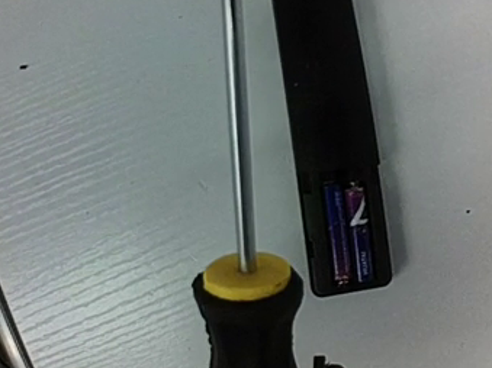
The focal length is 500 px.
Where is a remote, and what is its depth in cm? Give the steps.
Location: (321, 73)
Endpoints: (290, 138), (375, 127)
Span in the image = √((375 - 290)² + (138 - 127)²) = 86 px
Physical span ≈ 3.9 cm
Distance = focal length × physical span / span in the image = 500 × 3.9 / 86 = 22.7 cm
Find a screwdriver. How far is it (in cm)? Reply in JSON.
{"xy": [250, 360], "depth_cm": 7.5}
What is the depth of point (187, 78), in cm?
23.2
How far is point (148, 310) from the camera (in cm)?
21.4
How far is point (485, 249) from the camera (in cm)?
22.8
